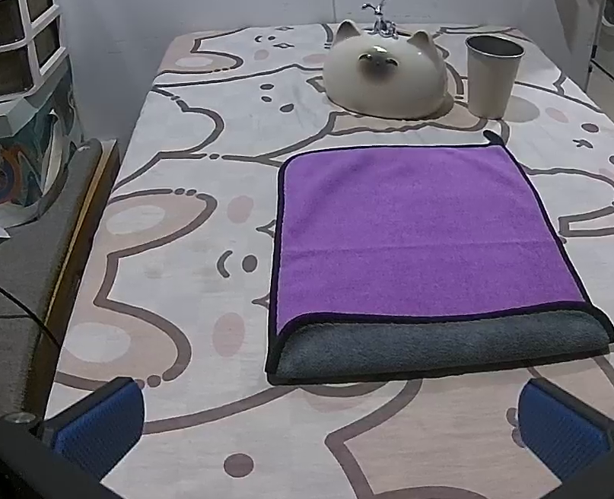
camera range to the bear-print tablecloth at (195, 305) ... 20.1 in
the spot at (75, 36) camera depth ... 41.7 in
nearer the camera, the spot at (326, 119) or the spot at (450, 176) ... The spot at (450, 176)
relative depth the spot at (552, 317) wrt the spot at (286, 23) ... -24.4 in
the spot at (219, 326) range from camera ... 19.3 in
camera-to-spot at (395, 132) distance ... 28.8 in
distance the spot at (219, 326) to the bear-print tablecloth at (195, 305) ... 1.4 in
